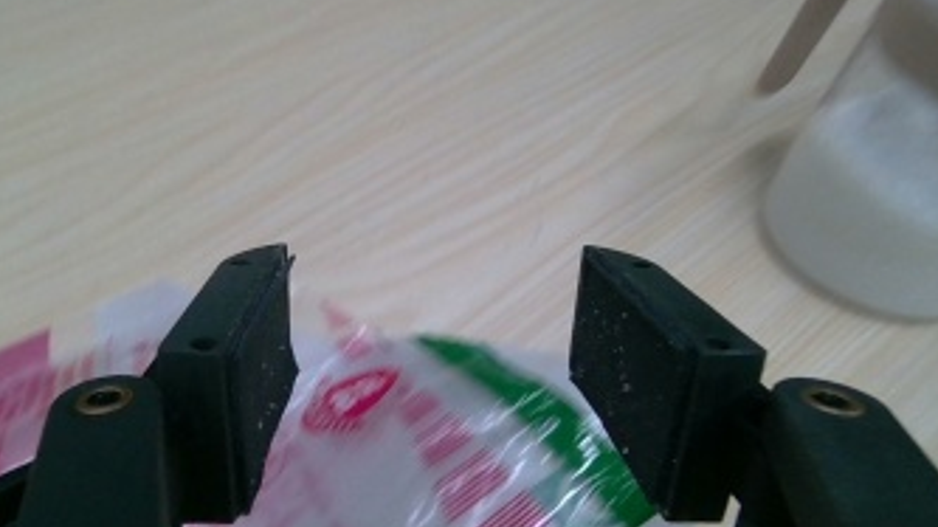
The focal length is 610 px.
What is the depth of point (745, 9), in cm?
33.7
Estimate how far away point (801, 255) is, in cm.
21.4
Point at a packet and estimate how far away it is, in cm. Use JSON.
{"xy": [432, 455], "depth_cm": 14.4}
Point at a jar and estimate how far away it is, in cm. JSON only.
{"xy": [897, 195], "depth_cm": 18.0}
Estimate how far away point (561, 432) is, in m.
0.135
